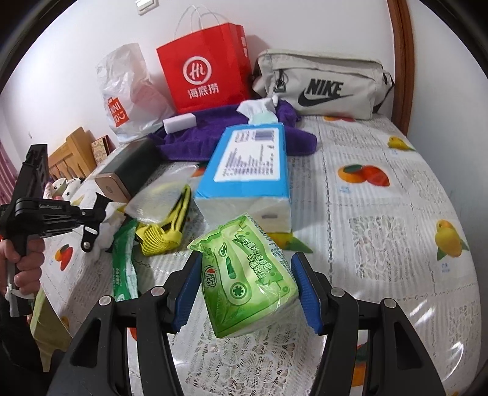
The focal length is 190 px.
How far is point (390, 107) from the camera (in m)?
0.437
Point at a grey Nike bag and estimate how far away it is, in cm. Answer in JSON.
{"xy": [321, 84], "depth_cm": 35.0}
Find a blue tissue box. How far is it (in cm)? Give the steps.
Position in the image: (244, 178)
Opposite edges: (201, 180), (288, 177)
Apparent span = sqrt((288 - 201)**2 + (180 - 177)**2) = 87 px
Actual span ~ 8.7 cm
Depth = focal length * actual span / apparent span = 190 * 8.7 / 87 = 19.0 cm
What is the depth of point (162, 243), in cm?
18.4
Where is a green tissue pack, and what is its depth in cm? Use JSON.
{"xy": [248, 282], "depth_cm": 9.8}
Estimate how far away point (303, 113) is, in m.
0.416
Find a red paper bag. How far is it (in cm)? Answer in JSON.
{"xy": [206, 65], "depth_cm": 37.9}
